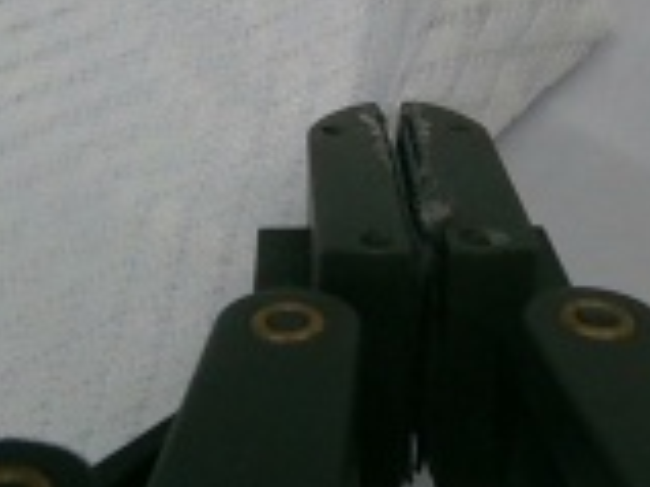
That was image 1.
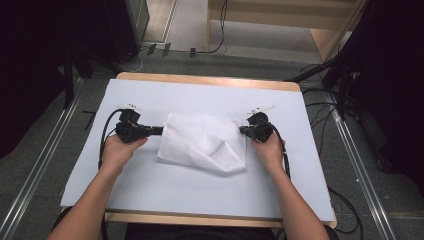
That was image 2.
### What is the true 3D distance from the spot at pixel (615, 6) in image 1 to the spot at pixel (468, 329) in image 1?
2.6 in

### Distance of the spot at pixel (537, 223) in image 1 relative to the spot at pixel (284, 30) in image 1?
1.6 in

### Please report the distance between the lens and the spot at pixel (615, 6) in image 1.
4.8 in

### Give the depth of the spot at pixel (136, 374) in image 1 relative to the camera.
4.0 in

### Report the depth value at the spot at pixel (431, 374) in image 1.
3.1 in

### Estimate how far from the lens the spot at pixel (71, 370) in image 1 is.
4.0 in

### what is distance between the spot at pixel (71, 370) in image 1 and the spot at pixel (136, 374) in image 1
0.3 in

